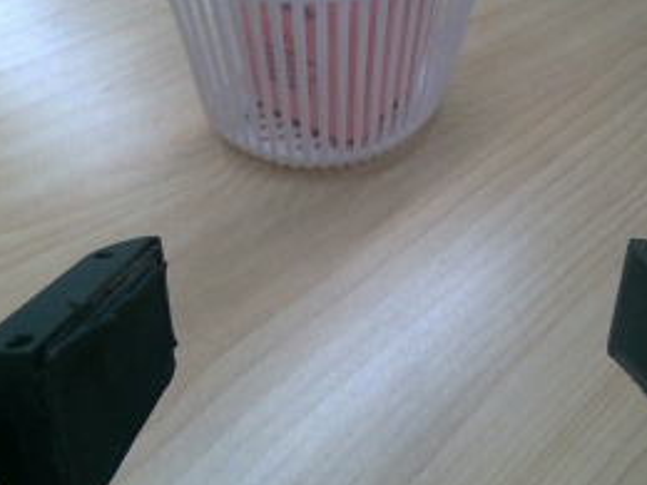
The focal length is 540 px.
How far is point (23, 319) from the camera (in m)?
0.07
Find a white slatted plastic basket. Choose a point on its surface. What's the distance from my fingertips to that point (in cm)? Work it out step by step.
Where the fingertips would meet: at (406, 283), depth ≈ 11.2 cm
White slatted plastic basket: at (322, 63), depth ≈ 19.3 cm
Forward = object depth − fingertip depth = 19.3 − 11.2 = 8.1 cm
Right of the fingertips ≈ -2.3 cm
Down from the fingertips ≈ -7.7 cm
Total distance = √(forward² + right² + down²) = √(8.1² + (-2.3)² + (-7.7)²) = 11.4 cm
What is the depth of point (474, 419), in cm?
18.4
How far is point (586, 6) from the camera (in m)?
0.34
